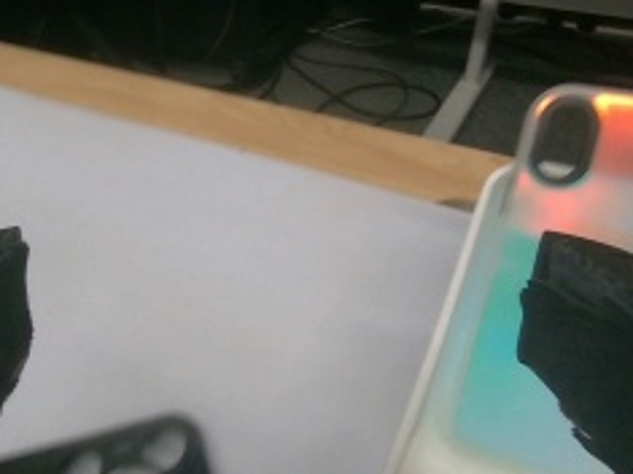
Please report the distance between the lens and the spot at x=319, y=402. In centimeters, please.
About 27 centimeters.
Kindly provide the distance between the spot at x=319, y=402 and the spot at x=286, y=378. In centimeters, please.
About 2 centimeters.
How far from the camera would you say the spot at x=286, y=378 is? In centimeters, please.
About 28 centimeters.
Range to the spot at x=313, y=100? In centimeters, please.
About 168 centimeters.
For this image, determine the depth of the spot at x=316, y=49. In centimeters, please.
About 190 centimeters.
